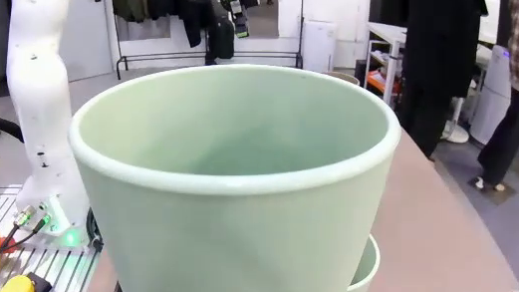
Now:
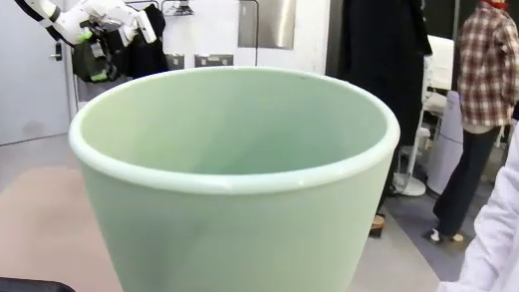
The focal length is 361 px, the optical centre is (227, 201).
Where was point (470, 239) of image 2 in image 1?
[512, 192]
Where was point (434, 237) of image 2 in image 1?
[479, 185]
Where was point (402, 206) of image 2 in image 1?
[449, 153]
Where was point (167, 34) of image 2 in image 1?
out of view
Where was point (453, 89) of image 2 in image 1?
[499, 44]
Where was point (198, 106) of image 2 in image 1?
moved
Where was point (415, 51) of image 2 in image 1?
[474, 11]
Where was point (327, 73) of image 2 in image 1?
[371, 15]
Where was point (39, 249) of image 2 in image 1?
hidden
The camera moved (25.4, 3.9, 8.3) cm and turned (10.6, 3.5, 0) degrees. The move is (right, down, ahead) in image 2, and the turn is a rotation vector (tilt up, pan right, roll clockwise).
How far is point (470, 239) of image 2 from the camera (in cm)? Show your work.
Match in image 1: (512, 192)
Lens distortion: too large to triangulate
Depth ≈ 198.9 cm
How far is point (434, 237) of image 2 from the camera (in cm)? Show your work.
Match in image 1: (479, 185)
Lens distortion: too large to triangulate
Depth ≈ 199.6 cm
